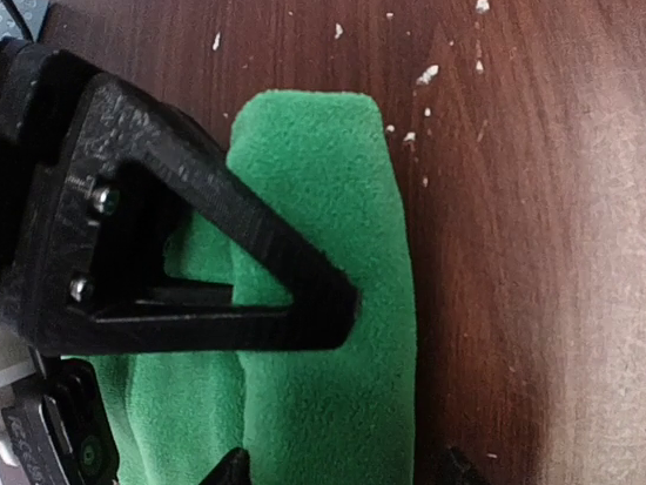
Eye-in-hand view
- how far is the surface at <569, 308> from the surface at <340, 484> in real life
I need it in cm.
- 7.7 cm
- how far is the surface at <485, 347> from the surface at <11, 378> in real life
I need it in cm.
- 14.6 cm
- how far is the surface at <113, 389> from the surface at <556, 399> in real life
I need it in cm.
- 16.3 cm
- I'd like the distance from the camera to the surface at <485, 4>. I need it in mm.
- 108 mm
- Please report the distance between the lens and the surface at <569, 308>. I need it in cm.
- 9.4 cm
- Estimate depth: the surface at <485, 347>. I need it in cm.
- 10.5 cm
